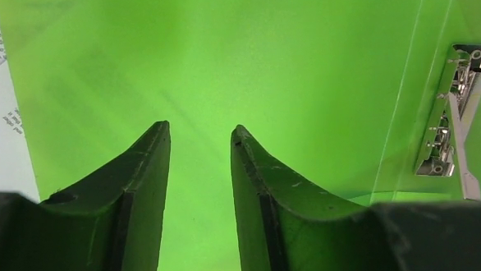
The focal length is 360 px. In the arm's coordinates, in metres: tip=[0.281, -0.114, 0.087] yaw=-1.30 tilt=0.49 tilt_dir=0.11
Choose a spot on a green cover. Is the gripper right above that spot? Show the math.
Green cover: pixel (209, 10)
Where the gripper would land: (187, 75)
Offset right in the image ≈ 0.013 m
Offset up in the image ≈ 0.040 m
Image right, in the arm's axes = (cos(yaw), sin(yaw)) = (cos(-1.30), sin(-1.30)) = (0.267, -0.964)
Image up, in the arm's axes = (-sin(yaw), cos(yaw)) = (0.964, 0.267)
Move = offset right * image right + offset up * image up = 0.013 * (0.267, -0.964) + 0.040 * (0.964, 0.267) = (0.042, -0.002) m
Goal = tip + move = (0.281, -0.114) + (0.042, -0.002) = (0.323, -0.116) m
Distance to move = sqrt(0.042^2 + (-0.002)^2) = 0.042 m
Lined up (within 0.02 m)? 0.042 >= 0.02, so no
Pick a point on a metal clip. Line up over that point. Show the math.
Metal clip: pixel (470, 58)
Where the gripper would land: (187, 75)
Offset right in the image ≈ 0.179 m
Offset up in the image ≈ 0.008 m
Image right, in the arm's axes = (cos(yaw), sin(yaw)) = (cos(-1.30), sin(-1.30)) = (0.267, -0.964)
Image up, in the arm's axes = (-sin(yaw), cos(yaw)) = (0.964, 0.267)
Move = offset right * image right + offset up * image up = 0.179 * (0.267, -0.964) + 0.008 * (0.964, 0.267) = (0.056, -0.170) m
Goal = tip + move = (0.281, -0.114) + (0.056, -0.170) = (0.337, -0.284) m
Distance to move = sqrt(0.056^2 + (-0.170)^2) = 0.179 m
Lined up before moving (within 0.02 m)? 0.179 >= 0.02, so no
